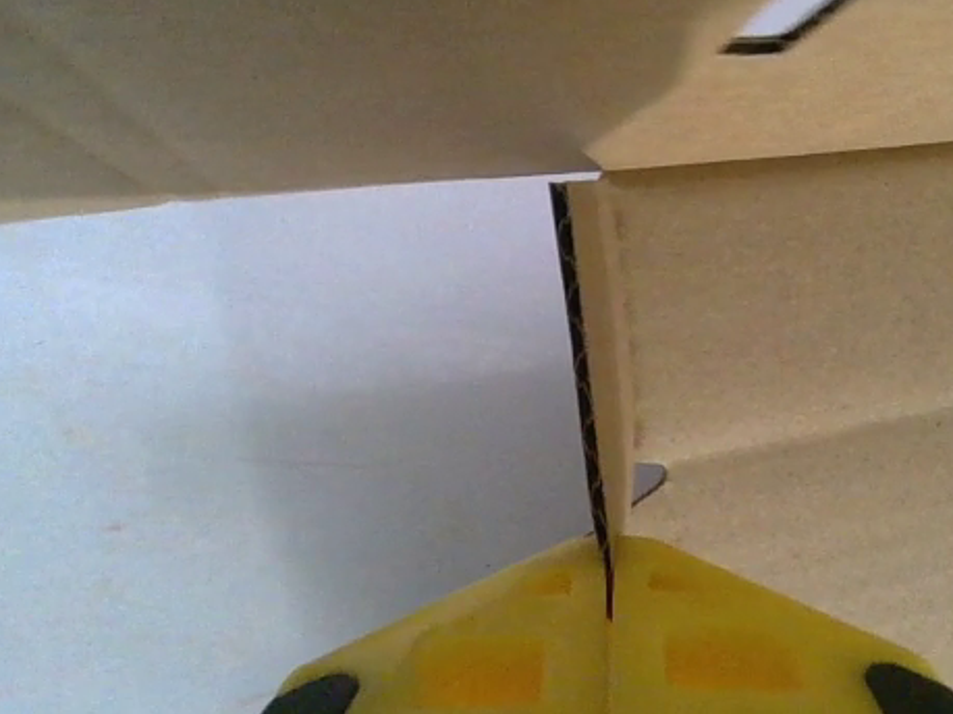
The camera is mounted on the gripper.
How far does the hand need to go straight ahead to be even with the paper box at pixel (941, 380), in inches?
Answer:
The paper box at pixel (941, 380): 2.1 in.
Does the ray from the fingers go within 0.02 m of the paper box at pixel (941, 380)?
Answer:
No.
